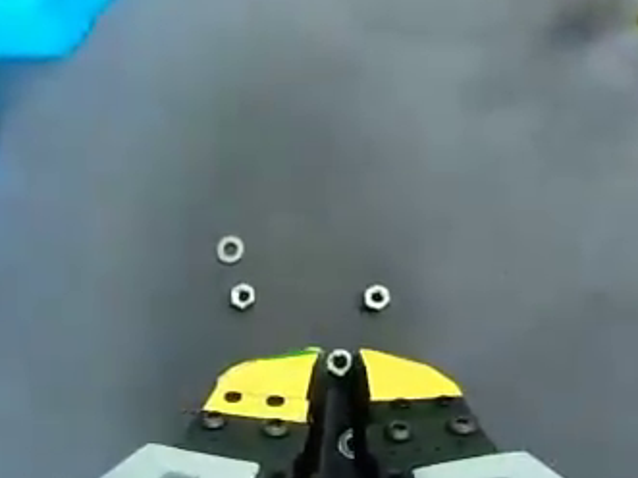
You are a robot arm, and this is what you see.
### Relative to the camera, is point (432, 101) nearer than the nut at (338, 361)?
no

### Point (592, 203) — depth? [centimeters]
14.8cm

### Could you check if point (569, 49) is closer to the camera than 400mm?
yes

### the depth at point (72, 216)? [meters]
0.151m

